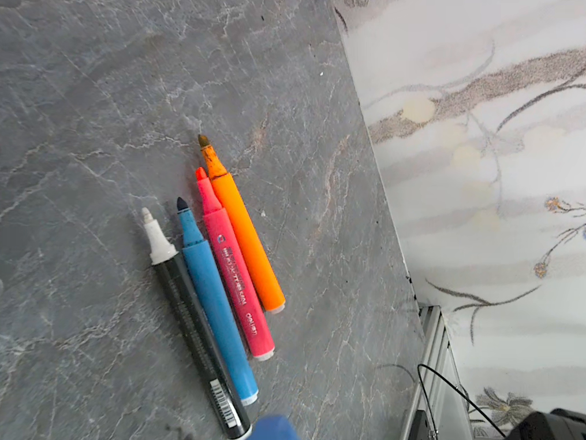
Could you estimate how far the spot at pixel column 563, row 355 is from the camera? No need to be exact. 60 cm.
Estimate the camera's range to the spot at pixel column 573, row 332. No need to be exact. 58 cm.
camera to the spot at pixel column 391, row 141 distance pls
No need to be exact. 60 cm.
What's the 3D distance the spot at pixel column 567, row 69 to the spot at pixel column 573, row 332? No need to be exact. 37 cm.
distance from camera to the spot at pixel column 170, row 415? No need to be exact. 20 cm.
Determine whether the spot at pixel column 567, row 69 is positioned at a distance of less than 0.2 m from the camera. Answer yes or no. No.
